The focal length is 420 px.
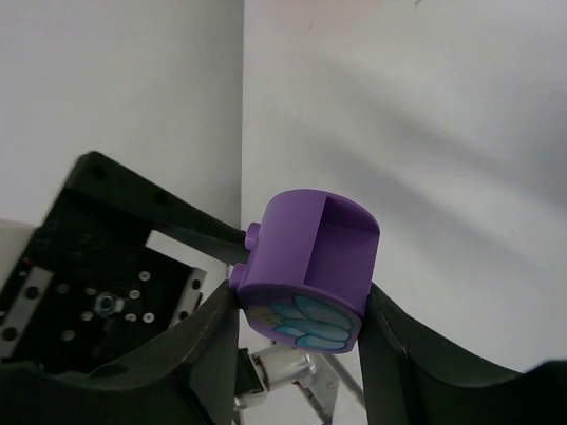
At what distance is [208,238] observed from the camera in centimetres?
21.2

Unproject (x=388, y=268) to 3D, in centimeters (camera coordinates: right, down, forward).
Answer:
(11.6, 6.2, 45.3)

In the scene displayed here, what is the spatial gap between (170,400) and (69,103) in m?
0.715

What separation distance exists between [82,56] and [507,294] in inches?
26.04

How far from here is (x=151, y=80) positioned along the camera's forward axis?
0.715 metres

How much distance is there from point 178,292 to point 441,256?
9.88 inches

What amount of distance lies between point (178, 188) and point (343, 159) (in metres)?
0.437

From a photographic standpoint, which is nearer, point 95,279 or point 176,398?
point 176,398

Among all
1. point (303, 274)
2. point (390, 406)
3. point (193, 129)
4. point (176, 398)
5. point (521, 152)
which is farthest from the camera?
point (193, 129)

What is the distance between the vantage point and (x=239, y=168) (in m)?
0.873

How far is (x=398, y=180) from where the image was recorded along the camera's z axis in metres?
0.413

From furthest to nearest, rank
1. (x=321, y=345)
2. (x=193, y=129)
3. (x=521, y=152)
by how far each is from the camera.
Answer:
(x=193, y=129) → (x=521, y=152) → (x=321, y=345)

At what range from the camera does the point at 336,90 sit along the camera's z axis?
47.5 cm

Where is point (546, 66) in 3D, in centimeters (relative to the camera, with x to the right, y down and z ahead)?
(17.6, -9.7, 26.8)

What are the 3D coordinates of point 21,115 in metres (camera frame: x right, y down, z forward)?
(-0.395, -0.147, 0.652)

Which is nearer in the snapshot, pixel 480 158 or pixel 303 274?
pixel 303 274

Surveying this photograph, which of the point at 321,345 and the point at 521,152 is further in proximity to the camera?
the point at 521,152

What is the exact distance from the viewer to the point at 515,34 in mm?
282

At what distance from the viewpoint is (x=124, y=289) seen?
222 mm

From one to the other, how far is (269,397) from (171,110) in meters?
0.603

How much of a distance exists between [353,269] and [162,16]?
678 millimetres

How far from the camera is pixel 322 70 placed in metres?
0.490

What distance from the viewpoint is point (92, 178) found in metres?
0.205
